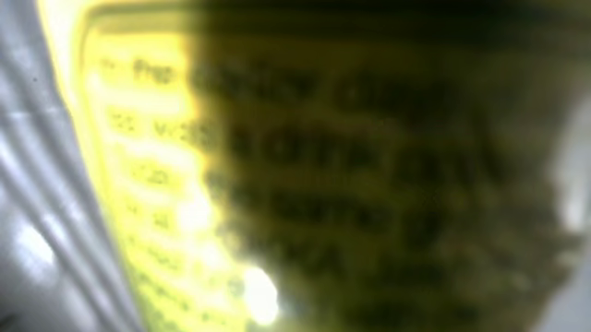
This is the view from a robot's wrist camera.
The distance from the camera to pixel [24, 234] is 167mm.
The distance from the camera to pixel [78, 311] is 192mm.
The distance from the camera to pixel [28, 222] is 163mm.
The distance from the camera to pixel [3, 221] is 165mm.
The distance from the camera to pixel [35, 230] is 165mm.
